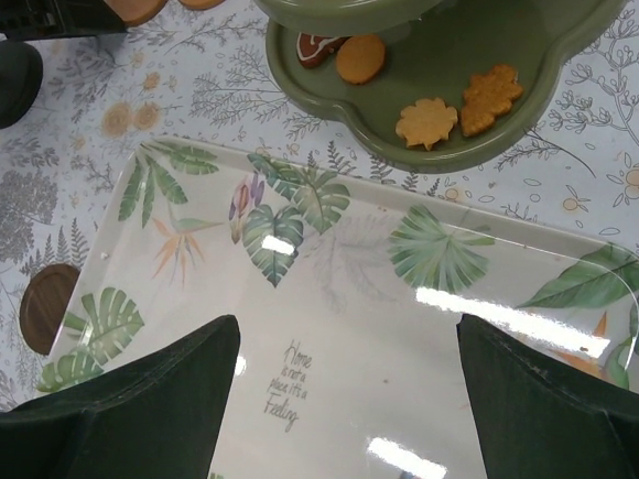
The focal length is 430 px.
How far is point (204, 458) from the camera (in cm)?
11.6
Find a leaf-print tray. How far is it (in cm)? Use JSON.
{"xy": [347, 278], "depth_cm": 32.2}
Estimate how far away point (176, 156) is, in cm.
40.3
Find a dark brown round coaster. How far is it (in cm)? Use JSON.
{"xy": [49, 291], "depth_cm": 42.7}
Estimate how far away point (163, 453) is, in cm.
9.1
